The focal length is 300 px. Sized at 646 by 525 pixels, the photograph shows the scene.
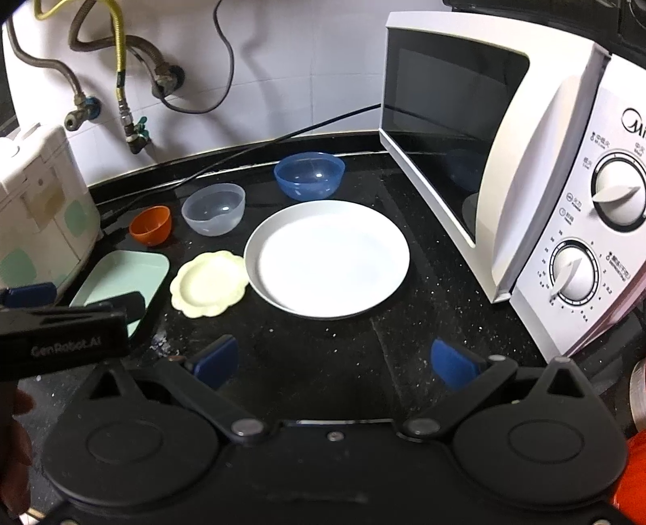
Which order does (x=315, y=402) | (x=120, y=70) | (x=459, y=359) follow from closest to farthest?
(x=459, y=359)
(x=315, y=402)
(x=120, y=70)

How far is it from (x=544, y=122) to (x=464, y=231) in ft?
0.501

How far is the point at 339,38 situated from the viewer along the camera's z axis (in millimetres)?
400

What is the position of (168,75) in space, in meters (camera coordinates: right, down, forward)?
(-0.254, -0.294, 0.350)

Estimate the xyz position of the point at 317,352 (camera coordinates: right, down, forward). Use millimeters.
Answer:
(-14, 78, 262)

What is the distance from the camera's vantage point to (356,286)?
1.042ft

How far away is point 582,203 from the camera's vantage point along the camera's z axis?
0.479 ft

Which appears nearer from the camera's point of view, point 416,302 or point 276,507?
point 276,507

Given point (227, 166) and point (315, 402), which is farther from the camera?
point (227, 166)

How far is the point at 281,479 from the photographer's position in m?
0.042

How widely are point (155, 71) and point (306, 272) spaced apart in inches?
15.06

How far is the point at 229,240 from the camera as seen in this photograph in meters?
0.372

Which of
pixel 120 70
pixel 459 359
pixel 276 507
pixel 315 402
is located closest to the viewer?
pixel 276 507

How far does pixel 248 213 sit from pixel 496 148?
33.1 cm

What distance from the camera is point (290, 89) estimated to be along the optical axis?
0.452m

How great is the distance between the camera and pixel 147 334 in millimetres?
269

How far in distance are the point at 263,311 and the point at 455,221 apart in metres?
0.217

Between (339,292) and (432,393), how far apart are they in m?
0.139

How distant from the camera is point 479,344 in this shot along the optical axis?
26.1 centimetres

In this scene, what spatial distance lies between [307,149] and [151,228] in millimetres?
302

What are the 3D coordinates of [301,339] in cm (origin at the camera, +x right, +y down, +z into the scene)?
(-2.9, 6.9, 27.1)

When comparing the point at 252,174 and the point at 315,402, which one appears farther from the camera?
the point at 252,174

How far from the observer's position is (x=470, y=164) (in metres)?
0.250
